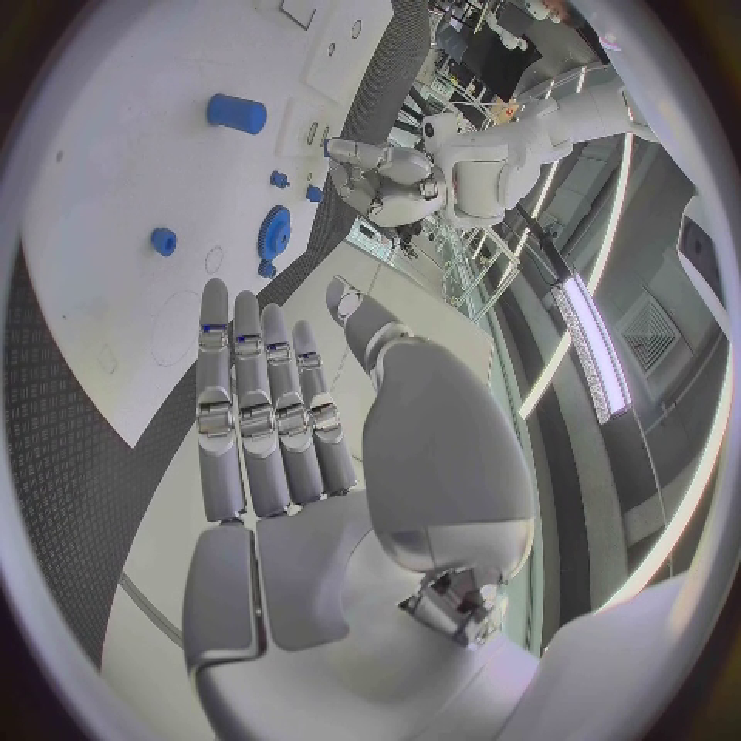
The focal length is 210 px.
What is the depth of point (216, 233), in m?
0.152
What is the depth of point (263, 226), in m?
0.219
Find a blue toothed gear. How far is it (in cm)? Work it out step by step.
Location: (274, 235)
Opposite edges: (261, 275), (283, 207)
Apparent size = sqrt((283 - 261)^2 + (275 - 207)^2) = 71 px
Actual size: about 8.3 cm
Depth = focal length * actual size / apparent size = 210 * 8.3 / 71 = 24.5 cm
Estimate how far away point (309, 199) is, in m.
0.288
